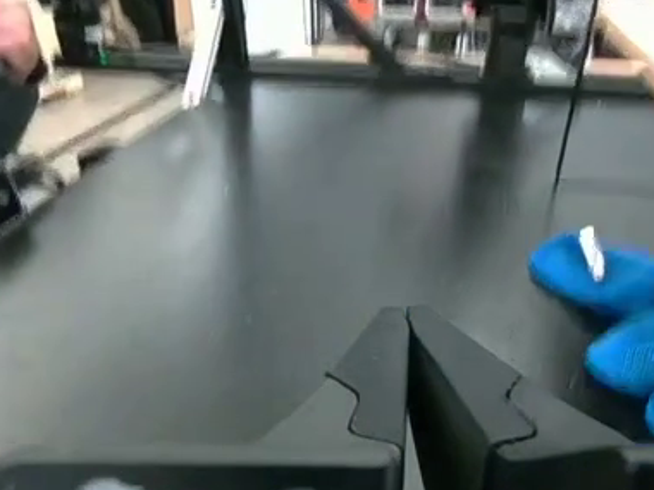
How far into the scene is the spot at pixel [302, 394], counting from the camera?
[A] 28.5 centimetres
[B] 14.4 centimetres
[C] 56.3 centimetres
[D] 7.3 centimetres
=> [A]
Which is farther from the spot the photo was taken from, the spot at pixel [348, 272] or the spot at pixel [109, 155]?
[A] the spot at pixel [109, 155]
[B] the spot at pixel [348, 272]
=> [A]
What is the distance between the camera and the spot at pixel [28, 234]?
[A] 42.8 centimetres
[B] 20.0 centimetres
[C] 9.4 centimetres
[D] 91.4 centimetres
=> [A]
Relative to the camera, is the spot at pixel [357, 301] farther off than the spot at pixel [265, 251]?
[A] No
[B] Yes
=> [A]
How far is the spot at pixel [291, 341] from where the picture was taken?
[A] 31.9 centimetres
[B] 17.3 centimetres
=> [A]
